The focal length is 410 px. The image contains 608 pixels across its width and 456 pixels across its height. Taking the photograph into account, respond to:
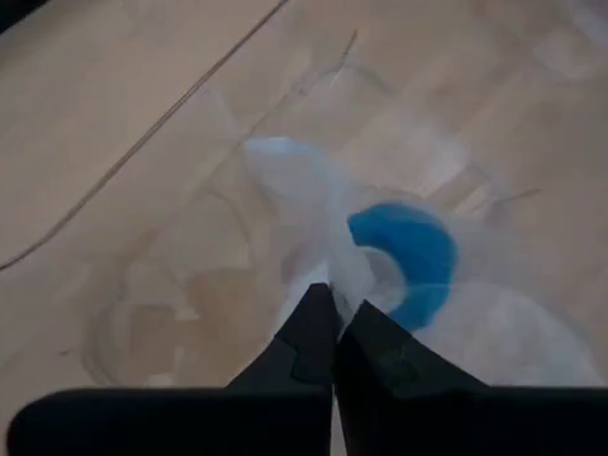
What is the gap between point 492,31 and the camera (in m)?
0.284

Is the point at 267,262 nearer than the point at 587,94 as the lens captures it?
Yes

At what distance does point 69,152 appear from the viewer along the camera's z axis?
218mm

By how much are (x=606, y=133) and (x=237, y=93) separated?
0.835 feet

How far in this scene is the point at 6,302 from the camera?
200 millimetres

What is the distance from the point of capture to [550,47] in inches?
11.48

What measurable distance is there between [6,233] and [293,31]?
0.654ft

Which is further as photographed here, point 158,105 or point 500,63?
point 500,63

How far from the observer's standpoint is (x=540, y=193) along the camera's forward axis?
10.70 inches

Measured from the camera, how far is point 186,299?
0.716 feet

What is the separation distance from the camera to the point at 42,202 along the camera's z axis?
0.211 meters

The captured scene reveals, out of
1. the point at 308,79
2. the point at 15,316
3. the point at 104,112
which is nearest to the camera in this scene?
the point at 15,316

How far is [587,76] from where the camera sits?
0.294 metres

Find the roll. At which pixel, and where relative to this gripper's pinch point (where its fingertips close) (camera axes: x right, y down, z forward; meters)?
(408, 259), offset (0.054, -0.002, 0.133)

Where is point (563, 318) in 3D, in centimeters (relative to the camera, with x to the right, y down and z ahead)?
(16.3, 5.7, 26.1)

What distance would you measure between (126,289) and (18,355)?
60 millimetres

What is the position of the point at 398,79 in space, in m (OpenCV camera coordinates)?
(0.060, -0.095, 0.264)

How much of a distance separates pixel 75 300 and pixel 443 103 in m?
0.248
